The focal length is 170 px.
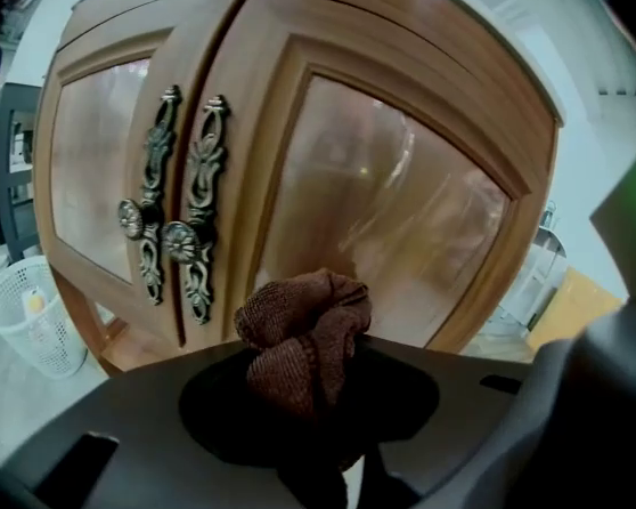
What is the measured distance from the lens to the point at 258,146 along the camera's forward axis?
0.072m

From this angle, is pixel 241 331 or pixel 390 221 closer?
pixel 241 331

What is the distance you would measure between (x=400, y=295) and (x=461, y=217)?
68 mm

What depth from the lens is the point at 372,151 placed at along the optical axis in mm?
82

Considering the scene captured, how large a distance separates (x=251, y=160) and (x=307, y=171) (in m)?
0.029

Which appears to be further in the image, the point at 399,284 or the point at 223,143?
the point at 399,284

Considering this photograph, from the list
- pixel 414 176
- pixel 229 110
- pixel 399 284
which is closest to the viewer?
pixel 229 110

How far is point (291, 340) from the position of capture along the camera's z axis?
0.245 feet

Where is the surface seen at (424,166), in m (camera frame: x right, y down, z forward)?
(0.062, -0.050, 0.085)

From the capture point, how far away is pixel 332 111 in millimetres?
72

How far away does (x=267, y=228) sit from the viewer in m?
0.094

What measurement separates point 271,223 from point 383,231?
0.066 m

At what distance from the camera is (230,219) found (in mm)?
84

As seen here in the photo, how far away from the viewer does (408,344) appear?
141mm

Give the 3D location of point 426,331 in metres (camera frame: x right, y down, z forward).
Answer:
(0.099, 0.069, 0.136)

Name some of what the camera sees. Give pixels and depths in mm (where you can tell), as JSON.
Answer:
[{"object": "bunched brown cloth", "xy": [306, 323], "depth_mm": 86}, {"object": "white mesh bin", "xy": [31, 323]}]

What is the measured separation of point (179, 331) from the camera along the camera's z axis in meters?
0.112

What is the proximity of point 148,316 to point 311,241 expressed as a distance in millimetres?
152
